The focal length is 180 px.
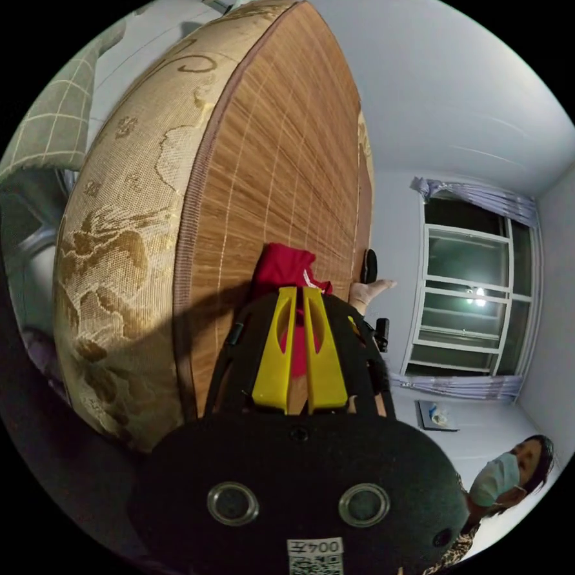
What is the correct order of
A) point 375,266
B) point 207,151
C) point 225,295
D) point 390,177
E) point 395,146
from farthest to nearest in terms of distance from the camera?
point 390,177
point 395,146
point 375,266
point 225,295
point 207,151

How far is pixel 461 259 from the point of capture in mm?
1719

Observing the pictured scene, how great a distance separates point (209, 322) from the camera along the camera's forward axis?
0.18 metres

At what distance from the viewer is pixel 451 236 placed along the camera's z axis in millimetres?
1780

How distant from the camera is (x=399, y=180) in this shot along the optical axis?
2.04m

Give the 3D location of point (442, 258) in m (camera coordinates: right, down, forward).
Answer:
(2.047, -0.402, 1.859)

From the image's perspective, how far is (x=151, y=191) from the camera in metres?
0.11

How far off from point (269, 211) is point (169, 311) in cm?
18.3

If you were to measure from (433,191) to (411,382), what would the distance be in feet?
8.53

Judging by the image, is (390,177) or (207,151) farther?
(390,177)

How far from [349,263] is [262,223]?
2.075ft

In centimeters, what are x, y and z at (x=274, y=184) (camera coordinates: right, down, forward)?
(-2.1, -15.1, 24.4)

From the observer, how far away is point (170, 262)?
0.14 m

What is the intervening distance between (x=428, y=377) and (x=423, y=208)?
2289mm

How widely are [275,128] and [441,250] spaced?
2.65 m

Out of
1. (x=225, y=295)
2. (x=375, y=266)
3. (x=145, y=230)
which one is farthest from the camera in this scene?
(x=375, y=266)

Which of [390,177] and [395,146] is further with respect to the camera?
[390,177]

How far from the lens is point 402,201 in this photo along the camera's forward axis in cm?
205.2

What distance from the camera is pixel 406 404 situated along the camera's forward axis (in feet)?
5.68

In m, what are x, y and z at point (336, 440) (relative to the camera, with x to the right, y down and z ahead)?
(0.014, 0.046, 0.042)

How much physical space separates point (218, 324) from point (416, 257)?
101.84 inches

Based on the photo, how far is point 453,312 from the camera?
5.783 feet

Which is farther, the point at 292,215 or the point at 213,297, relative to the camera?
the point at 292,215
